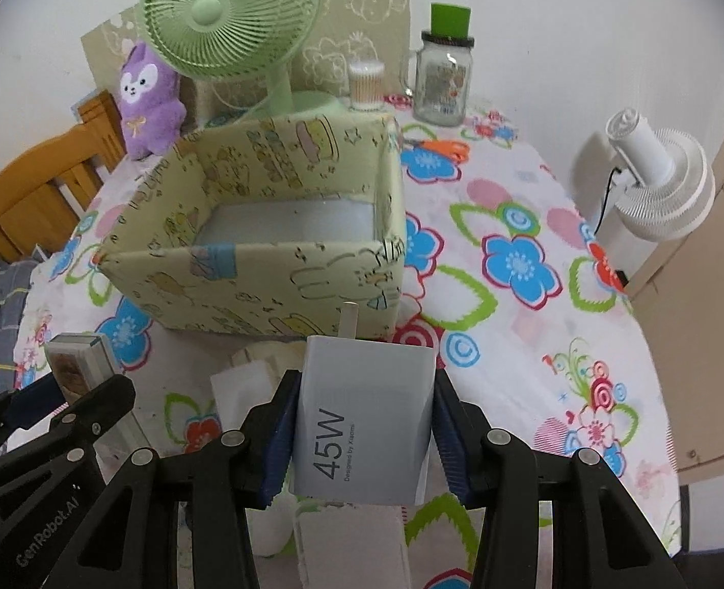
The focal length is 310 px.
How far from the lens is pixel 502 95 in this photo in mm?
479

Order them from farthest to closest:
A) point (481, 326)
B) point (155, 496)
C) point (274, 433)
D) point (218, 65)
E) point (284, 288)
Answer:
1. point (218, 65)
2. point (481, 326)
3. point (284, 288)
4. point (274, 433)
5. point (155, 496)

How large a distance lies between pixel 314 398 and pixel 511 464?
0.206 feet

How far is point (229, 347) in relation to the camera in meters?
0.226

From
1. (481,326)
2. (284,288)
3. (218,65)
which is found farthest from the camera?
(218,65)

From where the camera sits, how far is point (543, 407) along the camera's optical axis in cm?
19.0

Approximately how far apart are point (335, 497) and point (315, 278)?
10.5 centimetres

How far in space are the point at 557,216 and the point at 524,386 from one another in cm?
21.0

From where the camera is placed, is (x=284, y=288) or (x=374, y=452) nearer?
(x=374, y=452)

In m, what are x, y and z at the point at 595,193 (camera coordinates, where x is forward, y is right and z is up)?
(0.676, 0.660, 0.289)

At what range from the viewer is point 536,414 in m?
0.188

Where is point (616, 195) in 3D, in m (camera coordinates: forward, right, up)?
(0.483, 0.543, 0.214)

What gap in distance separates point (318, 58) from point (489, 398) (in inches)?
21.55

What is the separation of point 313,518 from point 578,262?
1.029 feet

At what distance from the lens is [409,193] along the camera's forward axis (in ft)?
1.031

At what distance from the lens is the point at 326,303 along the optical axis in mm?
179

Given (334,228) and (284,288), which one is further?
(334,228)

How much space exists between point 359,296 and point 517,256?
0.176 m

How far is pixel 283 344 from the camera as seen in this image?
218mm

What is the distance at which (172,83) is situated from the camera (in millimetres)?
348

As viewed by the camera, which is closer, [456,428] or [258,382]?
[456,428]

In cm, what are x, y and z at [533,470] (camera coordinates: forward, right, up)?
(5.8, 4.1, -4.2)

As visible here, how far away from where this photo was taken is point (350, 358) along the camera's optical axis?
10.3 cm
